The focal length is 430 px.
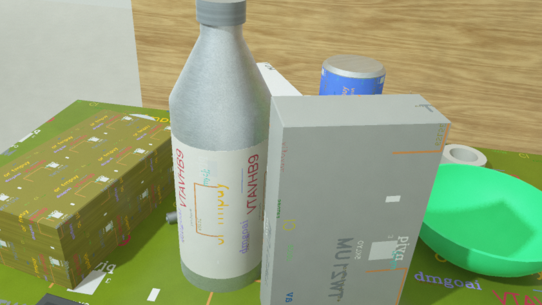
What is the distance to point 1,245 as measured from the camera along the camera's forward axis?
1.093 feet

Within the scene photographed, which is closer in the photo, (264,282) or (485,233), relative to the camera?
(264,282)

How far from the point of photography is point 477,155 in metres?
0.51

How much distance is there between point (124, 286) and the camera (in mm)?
334

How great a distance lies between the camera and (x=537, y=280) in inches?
14.23

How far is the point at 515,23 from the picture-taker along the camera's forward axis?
0.69 metres

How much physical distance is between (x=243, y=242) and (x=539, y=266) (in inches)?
8.70

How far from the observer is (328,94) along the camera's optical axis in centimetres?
44.5

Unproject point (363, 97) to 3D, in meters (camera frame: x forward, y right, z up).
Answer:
(0.251, 0.054, 0.032)

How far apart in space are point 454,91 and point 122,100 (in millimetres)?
2370

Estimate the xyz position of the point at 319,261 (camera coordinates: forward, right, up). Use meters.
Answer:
(0.266, 0.030, -0.067)

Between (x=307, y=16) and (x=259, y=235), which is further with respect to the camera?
(x=307, y=16)

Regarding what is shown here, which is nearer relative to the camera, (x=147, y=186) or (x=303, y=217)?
(x=303, y=217)

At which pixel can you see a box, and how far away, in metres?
(345, 202), 0.246 metres

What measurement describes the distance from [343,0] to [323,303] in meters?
0.56

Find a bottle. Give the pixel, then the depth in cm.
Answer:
(220,150), 27.0 cm

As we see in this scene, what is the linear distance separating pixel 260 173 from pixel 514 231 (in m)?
0.27

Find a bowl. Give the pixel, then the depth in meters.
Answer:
(492, 222), 0.416 meters

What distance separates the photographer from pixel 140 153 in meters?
0.39

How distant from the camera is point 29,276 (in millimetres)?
338
